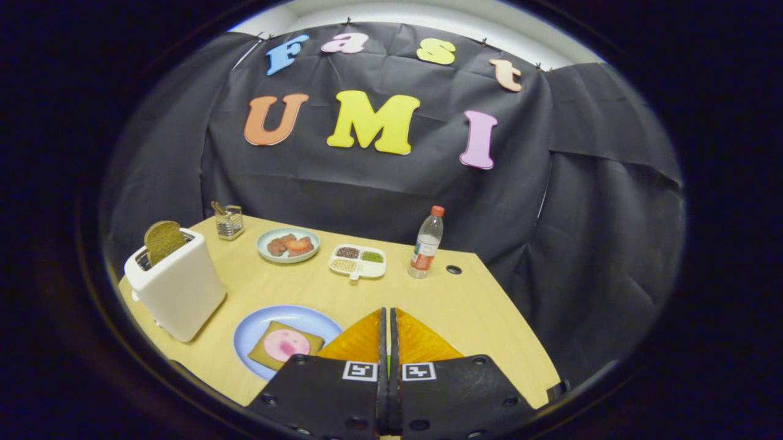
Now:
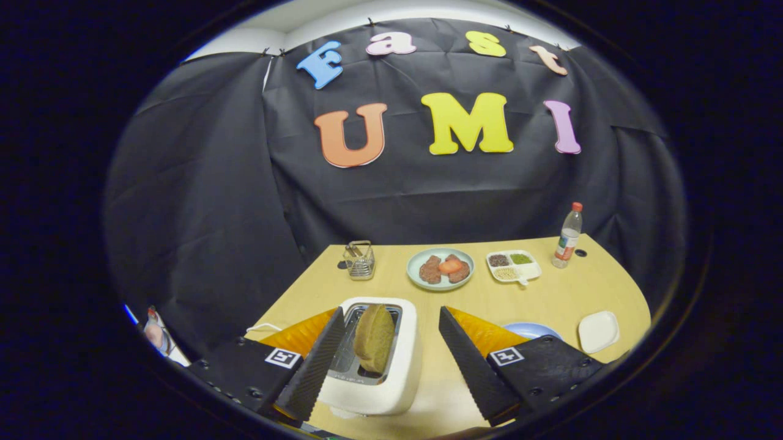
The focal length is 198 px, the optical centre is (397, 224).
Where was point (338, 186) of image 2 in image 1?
[245, 159]
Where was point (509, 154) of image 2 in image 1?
[404, 157]
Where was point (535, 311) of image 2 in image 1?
[351, 307]
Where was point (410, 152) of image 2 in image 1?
[310, 140]
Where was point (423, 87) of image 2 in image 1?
[345, 83]
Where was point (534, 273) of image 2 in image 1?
[375, 272]
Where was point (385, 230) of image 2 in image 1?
[270, 208]
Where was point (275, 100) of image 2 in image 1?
[235, 79]
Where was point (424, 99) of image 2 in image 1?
[340, 94]
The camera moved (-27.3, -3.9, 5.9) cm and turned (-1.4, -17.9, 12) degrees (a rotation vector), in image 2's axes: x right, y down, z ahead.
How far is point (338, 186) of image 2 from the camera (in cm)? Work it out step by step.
Same point in image 1: (245, 159)
Lens distortion: too large to triangulate
Depth: about 80.0 cm
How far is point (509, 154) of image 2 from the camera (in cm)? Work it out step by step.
Same point in image 1: (404, 157)
Lens distortion: too large to triangulate
Depth: about 67.3 cm
